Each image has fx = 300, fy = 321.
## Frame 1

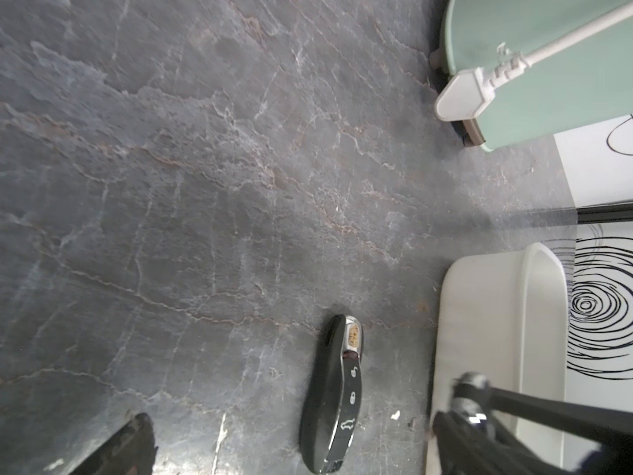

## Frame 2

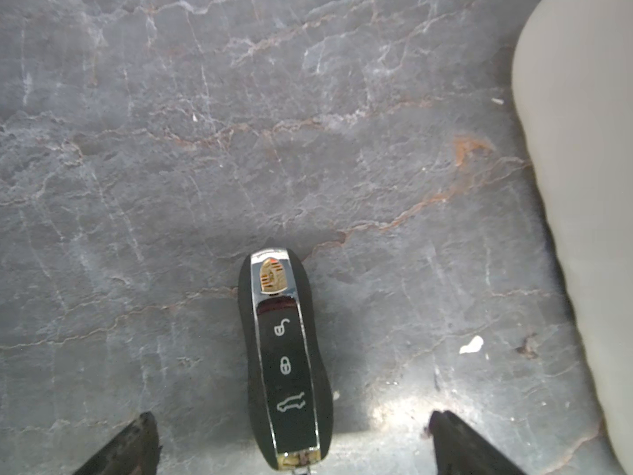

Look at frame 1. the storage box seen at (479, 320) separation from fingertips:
19 cm
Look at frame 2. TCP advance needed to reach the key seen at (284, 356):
2 cm
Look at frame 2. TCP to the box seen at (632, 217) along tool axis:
3 cm
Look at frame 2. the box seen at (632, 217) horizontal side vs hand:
right
